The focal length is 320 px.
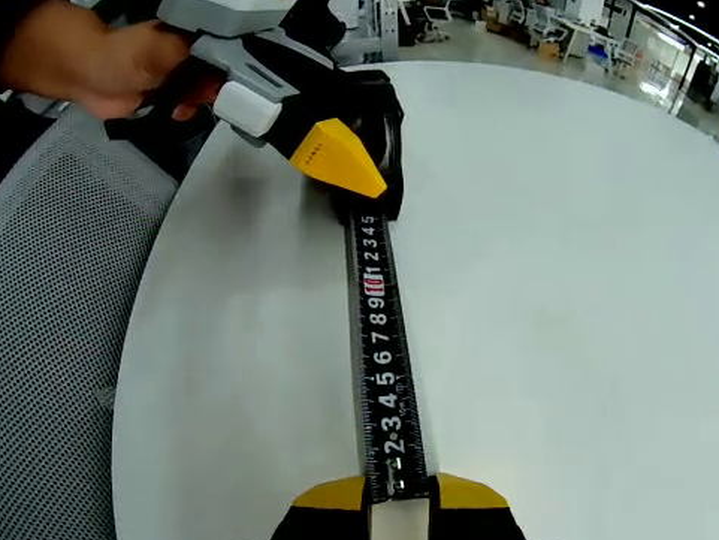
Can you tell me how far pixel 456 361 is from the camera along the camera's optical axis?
139 mm

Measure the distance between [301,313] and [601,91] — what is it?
577 millimetres

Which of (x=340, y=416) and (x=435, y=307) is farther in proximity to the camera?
(x=435, y=307)

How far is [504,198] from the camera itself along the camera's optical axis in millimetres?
199

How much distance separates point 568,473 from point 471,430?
0.178ft

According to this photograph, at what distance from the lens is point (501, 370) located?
13.3cm

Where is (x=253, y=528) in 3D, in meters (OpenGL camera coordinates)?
(-0.054, -0.114, -0.103)

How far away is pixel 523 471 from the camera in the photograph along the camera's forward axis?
0.339 ft

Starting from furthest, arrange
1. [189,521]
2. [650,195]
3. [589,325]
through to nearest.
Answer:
[650,195], [589,325], [189,521]

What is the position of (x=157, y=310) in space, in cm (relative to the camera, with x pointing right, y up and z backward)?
(-13.9, -2.1, -18.4)

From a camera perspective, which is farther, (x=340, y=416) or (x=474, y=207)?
(x=474, y=207)

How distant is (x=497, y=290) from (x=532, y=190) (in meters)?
0.098

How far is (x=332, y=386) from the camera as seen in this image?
14.0 centimetres

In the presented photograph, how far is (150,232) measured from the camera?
264 mm

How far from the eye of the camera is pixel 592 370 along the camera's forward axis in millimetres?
124

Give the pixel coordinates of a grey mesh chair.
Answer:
(26, 388)

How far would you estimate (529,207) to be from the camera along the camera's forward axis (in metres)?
0.192

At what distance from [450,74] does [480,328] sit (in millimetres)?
407

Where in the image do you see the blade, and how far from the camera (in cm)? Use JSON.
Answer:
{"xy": [381, 365], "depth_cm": 12.2}
